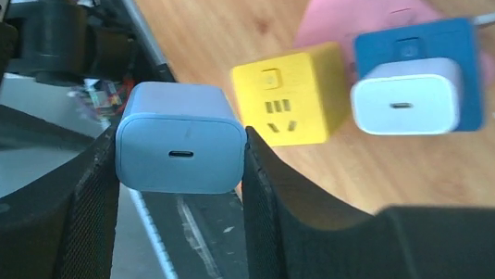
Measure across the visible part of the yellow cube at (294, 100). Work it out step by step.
Physical size ≈ 5.9 cm
Edges: (283, 55), (305, 144)
Apparent size = √((305 − 283)² + (144 − 55)²) = 92 px
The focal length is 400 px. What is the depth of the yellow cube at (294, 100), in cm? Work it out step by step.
Distance from the camera = focal length × physical size ÷ apparent size = 400 × 5.9 ÷ 92 = 25.7 cm
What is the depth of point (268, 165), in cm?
10.3
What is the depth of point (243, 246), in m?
0.377
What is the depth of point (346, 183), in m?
0.321
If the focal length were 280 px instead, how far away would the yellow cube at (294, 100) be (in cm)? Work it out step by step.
Distance from the camera = focal length × physical size ÷ apparent size = 280 × 5.9 ÷ 92 = 18.0 cm
